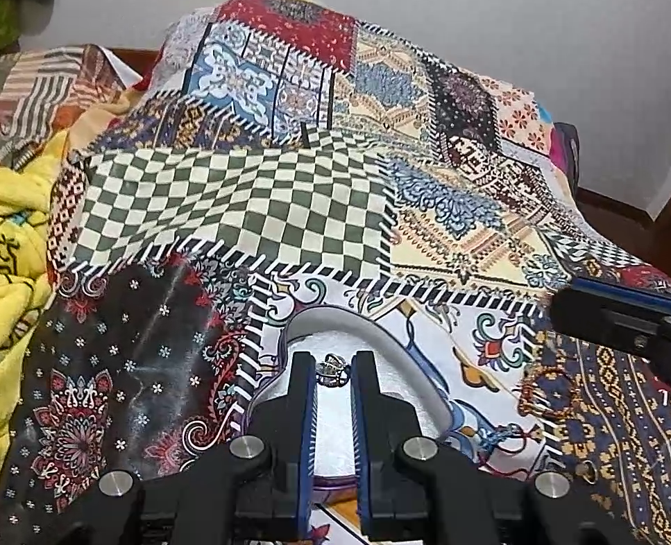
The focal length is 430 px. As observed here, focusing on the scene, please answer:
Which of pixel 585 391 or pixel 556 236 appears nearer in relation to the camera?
pixel 585 391

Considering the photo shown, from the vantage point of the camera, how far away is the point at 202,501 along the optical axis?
0.064 meters

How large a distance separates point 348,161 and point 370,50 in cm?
44.2

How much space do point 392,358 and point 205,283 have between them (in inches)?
4.63

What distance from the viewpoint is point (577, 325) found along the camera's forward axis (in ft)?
0.426

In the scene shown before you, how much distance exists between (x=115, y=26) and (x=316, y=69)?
1.093 meters

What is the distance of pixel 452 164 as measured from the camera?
605 mm

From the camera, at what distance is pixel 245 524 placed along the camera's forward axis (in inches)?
2.65

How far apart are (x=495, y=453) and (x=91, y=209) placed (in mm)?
325

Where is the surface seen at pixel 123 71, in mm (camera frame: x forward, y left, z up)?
(743, 447, 420)

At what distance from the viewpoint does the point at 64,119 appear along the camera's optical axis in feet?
2.135

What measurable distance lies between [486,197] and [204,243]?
10.95 inches

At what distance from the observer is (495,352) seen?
28.5cm

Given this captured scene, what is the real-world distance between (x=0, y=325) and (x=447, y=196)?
0.388 meters

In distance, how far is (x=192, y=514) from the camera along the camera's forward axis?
0.061 m

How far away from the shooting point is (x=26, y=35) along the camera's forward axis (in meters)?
1.116

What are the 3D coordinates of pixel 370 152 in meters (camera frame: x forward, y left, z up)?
(0.379, -0.032, 0.109)

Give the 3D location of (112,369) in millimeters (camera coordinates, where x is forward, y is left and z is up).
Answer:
(222, 130, -58)

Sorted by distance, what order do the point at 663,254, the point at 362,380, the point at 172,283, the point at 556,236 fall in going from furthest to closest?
the point at 663,254 > the point at 556,236 > the point at 172,283 > the point at 362,380

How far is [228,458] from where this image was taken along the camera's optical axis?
0.077 meters

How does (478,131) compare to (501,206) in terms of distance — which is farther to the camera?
(478,131)

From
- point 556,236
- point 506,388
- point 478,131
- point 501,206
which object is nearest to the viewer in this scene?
point 506,388

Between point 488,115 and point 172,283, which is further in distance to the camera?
point 488,115
